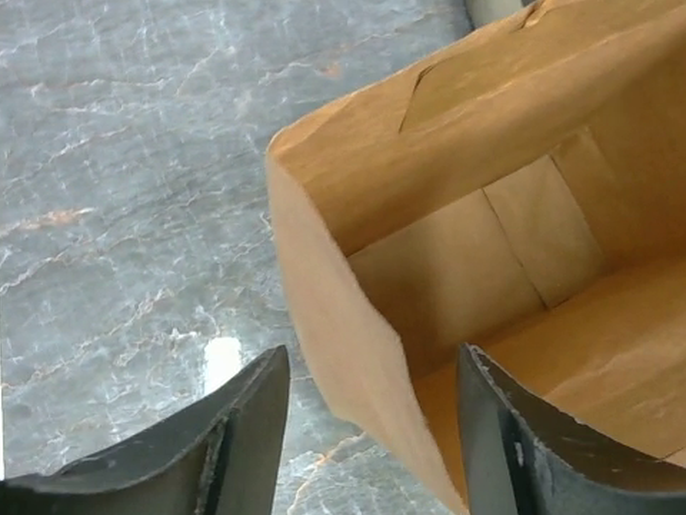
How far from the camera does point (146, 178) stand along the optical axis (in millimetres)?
450

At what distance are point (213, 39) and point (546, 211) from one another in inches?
11.82

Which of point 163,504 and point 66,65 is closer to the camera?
point 163,504

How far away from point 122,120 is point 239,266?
0.480ft

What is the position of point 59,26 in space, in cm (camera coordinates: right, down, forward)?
(-22.1, -18.0, 45.9)

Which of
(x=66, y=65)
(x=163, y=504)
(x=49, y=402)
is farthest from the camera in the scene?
(x=66, y=65)

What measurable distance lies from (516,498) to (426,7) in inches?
19.17

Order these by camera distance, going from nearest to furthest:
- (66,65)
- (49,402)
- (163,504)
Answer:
(163,504) → (49,402) → (66,65)

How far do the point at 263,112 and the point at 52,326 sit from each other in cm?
23.2

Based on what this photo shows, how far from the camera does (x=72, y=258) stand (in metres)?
0.44

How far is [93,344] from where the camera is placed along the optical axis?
1.406 ft

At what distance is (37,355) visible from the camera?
0.42 m

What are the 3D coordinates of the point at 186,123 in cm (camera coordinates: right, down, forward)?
(-12.4, -10.6, 45.9)

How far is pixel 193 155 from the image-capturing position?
456 mm

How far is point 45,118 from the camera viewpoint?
44.8 centimetres

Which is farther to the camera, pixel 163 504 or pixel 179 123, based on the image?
pixel 179 123

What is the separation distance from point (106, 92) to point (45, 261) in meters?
0.14

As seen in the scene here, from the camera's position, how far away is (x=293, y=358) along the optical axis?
44.2cm

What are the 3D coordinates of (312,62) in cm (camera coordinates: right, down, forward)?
(-2.5, -16.2, 47.6)

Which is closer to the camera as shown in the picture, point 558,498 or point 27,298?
point 558,498

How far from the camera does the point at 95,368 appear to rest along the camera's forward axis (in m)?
0.43

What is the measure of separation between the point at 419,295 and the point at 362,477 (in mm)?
155

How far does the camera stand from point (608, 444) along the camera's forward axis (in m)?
0.08
